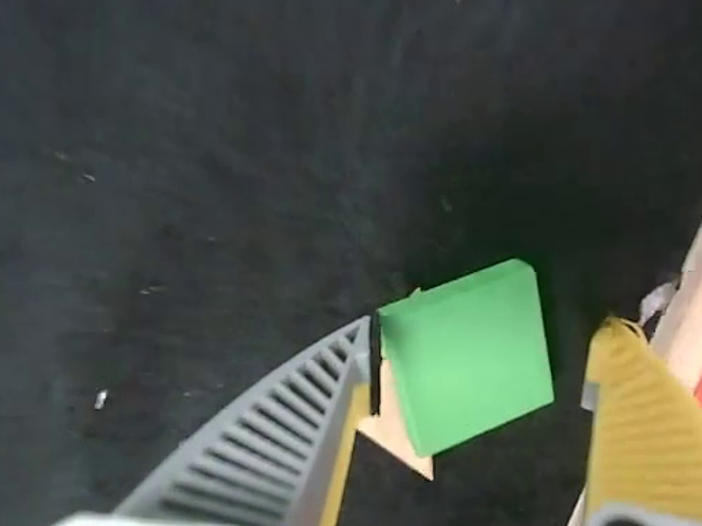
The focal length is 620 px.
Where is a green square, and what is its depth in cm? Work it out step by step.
Location: (467, 356)
Opposite edges: (395, 383), (545, 332)
Size in the image = sqrt((545 - 395)**2 + (383 - 332)**2) = 158 px
Real size ~ 3.4 cm
Distance = focal length * real size / size in the image = 620 * 3.4 / 158 = 13.3 cm
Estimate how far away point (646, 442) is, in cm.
9.1
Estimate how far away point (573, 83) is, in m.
0.125
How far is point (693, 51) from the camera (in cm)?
12.3
